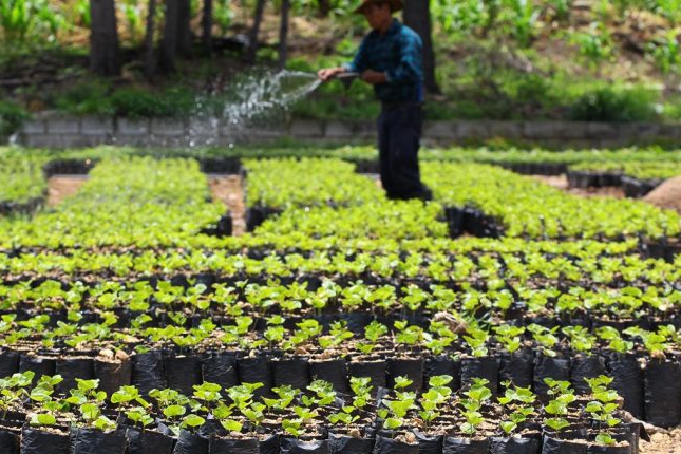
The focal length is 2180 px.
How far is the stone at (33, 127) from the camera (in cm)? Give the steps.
Endpoints: (21, 128), (45, 128)
Real size ~ 33.6 cm
Apparent size = 45 - 21 = 24 px
Depth = focal length * real size / apparent size = 2180 * 33.6 / 24 = 3052.0 cm
